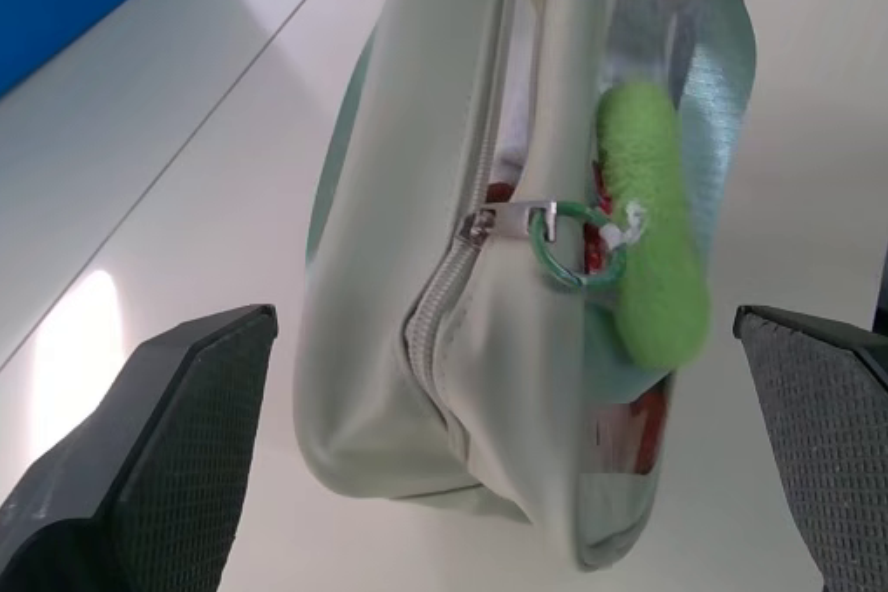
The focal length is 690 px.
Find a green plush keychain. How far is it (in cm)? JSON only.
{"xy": [651, 156], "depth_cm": 14.7}
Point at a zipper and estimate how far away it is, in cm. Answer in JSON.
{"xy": [447, 285], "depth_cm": 13.4}
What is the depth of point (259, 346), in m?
0.10
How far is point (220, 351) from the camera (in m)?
0.08
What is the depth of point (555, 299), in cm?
12.2
